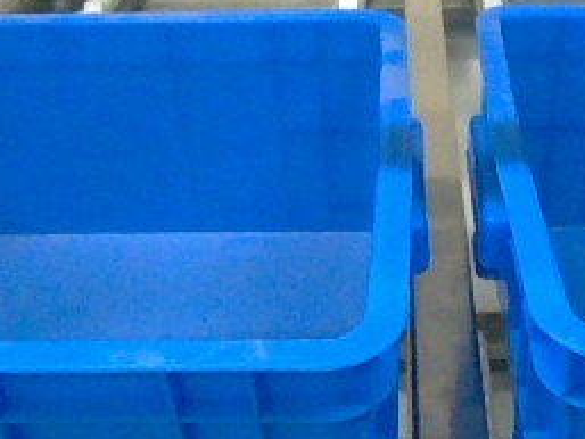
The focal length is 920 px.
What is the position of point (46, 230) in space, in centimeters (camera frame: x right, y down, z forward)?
(-16.6, 1.0, 65.9)

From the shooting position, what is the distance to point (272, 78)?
1.893 feet

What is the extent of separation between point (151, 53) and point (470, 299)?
24.1cm

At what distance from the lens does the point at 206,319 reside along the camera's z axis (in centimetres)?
57.2

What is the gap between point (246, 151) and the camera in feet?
1.989

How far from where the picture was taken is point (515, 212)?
0.361m

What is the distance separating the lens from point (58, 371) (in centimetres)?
30.4

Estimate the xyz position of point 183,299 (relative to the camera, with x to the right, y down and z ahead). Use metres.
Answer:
(-0.068, 0.051, 0.591)

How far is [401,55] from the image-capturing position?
503mm

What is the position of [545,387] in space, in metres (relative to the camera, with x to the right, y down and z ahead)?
(0.092, 0.062, 0.325)

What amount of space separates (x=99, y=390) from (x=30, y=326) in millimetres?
288

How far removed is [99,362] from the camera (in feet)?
0.997

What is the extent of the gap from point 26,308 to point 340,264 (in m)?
0.198

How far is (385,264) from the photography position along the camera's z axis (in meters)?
0.340

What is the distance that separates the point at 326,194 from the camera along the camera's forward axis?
2.021 feet

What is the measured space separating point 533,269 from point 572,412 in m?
0.054
